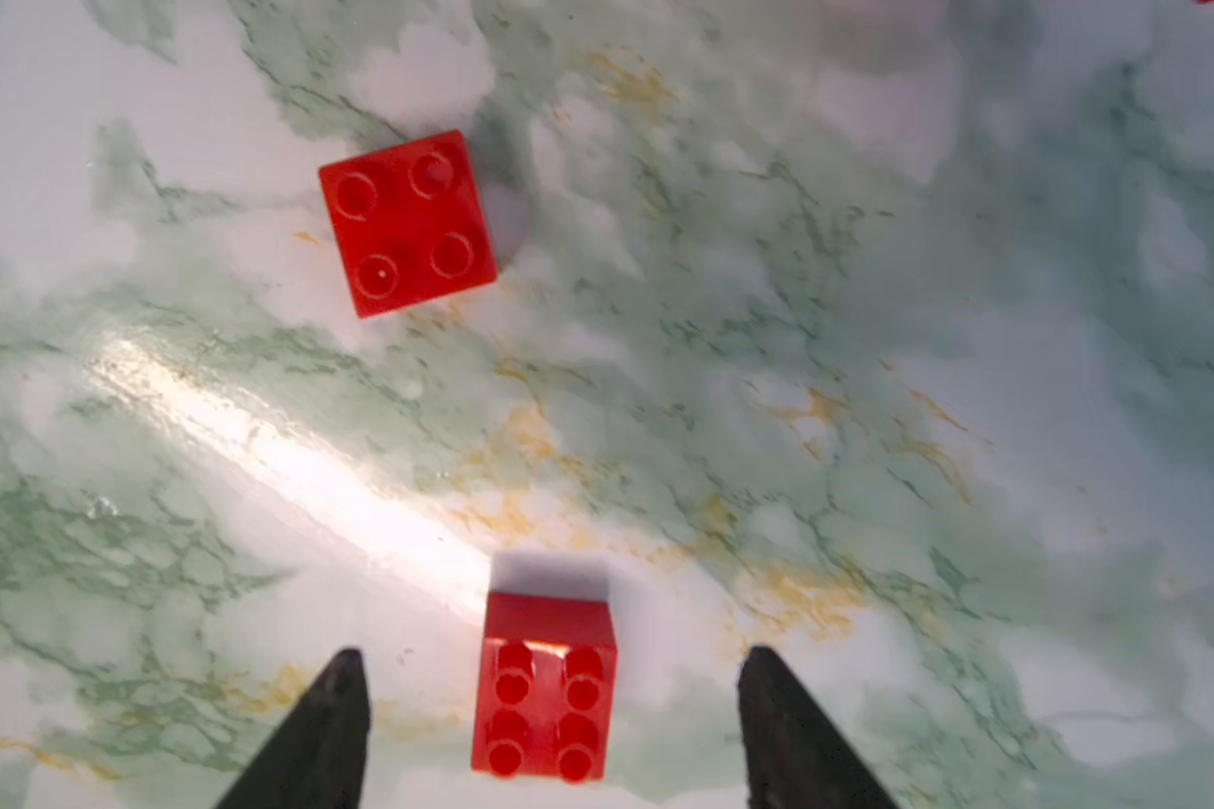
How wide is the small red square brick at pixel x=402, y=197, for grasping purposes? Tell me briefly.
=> The small red square brick at pixel x=402, y=197: about 3.2 centimeters.
